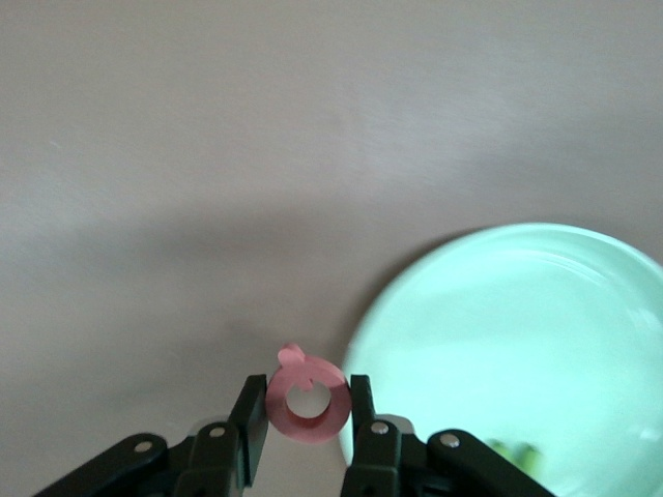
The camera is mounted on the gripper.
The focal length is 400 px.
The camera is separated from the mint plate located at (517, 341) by two hundred thirty-one millimetres.
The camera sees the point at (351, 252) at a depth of two hundred twenty-four millimetres.
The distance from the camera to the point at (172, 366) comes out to two hundred thirty-two millimetres.
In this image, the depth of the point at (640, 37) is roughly two hundred nine millimetres.
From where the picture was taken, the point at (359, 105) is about two hundred thirteen millimetres away.
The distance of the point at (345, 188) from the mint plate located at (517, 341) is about one hundred thirty-two millimetres.
